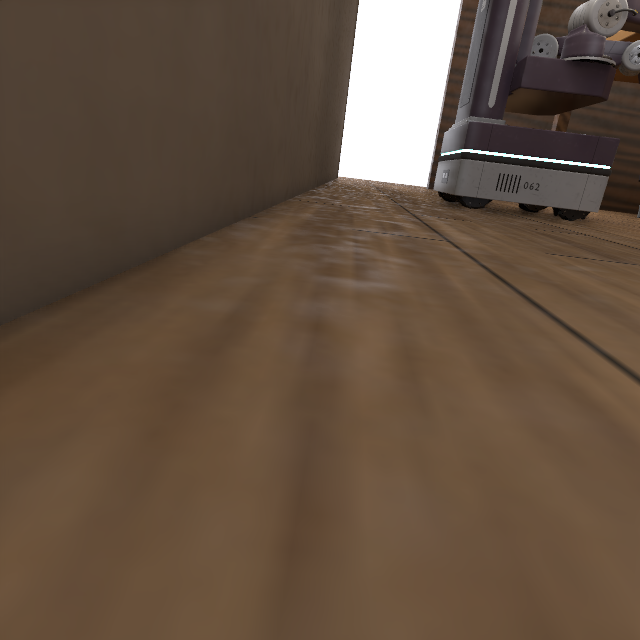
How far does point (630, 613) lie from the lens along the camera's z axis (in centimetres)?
7.9

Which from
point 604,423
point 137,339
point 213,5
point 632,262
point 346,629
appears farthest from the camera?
point 632,262

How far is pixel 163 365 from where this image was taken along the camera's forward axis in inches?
5.83

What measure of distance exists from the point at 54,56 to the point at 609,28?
1.444 m

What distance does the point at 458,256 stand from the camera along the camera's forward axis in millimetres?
443

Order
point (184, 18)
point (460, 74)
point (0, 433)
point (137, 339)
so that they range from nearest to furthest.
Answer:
point (0, 433) < point (137, 339) < point (184, 18) < point (460, 74)

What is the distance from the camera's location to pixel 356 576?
0.079m

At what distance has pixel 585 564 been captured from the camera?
0.088 metres

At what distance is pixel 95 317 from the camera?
181 millimetres

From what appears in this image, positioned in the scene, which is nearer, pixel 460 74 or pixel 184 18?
pixel 184 18

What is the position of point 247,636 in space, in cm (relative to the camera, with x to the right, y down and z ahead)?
(-1.1, 4.8, 6.7)

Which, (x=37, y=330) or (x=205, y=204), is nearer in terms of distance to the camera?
(x=37, y=330)

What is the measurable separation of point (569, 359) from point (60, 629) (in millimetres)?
202

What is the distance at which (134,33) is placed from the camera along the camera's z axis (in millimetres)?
230

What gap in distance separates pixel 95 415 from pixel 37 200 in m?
0.106

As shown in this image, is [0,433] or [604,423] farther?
[604,423]

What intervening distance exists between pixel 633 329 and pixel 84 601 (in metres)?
0.292

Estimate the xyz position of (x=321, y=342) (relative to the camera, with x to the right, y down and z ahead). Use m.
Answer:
(0.001, 0.009, 0.184)

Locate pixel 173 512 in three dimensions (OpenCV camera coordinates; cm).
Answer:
(-2.9, 3.8, 8.9)

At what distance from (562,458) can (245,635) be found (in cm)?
9.6

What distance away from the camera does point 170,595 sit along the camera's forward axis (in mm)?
72

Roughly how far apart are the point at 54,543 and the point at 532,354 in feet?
0.616

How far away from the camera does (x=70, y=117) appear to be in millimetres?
188
